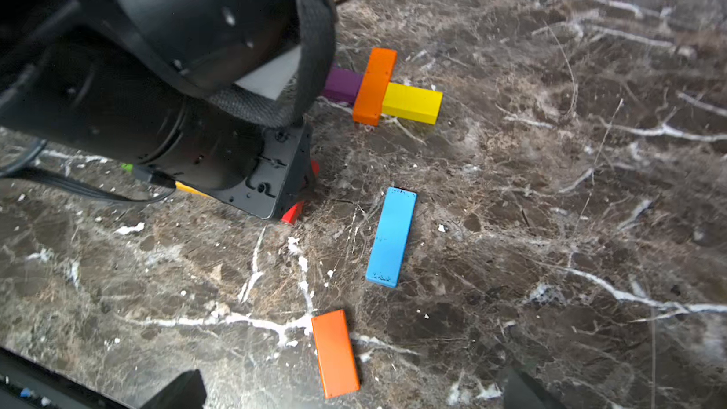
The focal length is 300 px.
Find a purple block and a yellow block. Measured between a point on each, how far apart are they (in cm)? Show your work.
Purple block: at (343, 82), depth ≈ 33.4 cm
Yellow block: at (407, 103), depth ≈ 31.8 cm
Offset in the image plane ≈ 7.5 cm
Depth offset = 33.4 - 31.8 = 1.6 cm
Total distance = sqrt(offset in the image plane^2 + depth offset^2) = sqrt(7.5^2 + 1.6^2) = 7.7 cm
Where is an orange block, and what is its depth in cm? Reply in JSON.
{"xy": [381, 62], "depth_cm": 33.8}
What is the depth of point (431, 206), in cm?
29.5
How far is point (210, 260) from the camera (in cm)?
29.9
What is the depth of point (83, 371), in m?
0.276
